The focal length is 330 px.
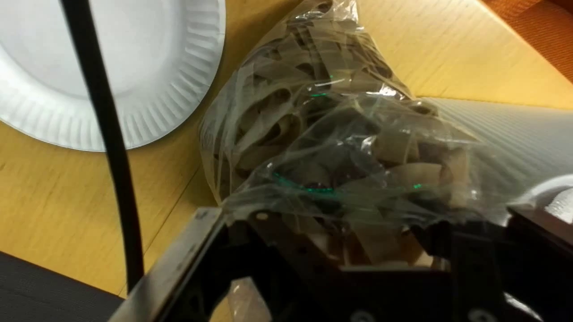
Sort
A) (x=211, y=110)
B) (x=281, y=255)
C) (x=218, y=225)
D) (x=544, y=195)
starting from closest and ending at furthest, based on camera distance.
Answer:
(x=281, y=255), (x=218, y=225), (x=544, y=195), (x=211, y=110)

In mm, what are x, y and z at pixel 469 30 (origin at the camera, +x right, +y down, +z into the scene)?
(146, -104, 262)

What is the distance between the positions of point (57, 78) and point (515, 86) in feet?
1.276

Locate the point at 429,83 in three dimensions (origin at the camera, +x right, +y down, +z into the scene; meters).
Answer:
(0.123, -0.066, 0.282)

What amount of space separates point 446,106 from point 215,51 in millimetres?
185

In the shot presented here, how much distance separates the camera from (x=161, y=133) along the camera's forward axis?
0.286 m

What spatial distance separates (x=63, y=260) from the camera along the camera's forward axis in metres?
0.368

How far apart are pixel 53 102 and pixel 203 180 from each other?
14.4 centimetres

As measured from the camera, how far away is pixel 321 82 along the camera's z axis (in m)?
0.179

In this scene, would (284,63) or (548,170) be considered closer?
(548,170)

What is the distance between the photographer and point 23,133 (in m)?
0.298

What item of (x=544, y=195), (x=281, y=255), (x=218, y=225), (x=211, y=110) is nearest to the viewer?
(x=281, y=255)

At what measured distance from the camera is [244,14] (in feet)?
0.833

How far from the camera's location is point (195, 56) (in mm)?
257

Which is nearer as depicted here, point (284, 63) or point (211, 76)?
point (284, 63)

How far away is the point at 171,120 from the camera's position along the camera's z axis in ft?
0.925

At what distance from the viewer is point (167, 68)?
0.878 ft

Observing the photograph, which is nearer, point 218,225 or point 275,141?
point 218,225

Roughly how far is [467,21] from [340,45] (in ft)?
0.431

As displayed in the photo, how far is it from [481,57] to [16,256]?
50.4 cm

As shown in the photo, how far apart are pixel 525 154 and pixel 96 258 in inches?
15.92

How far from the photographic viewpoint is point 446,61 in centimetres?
27.3

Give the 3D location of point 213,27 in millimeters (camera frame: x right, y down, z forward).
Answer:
(-54, -99, 245)
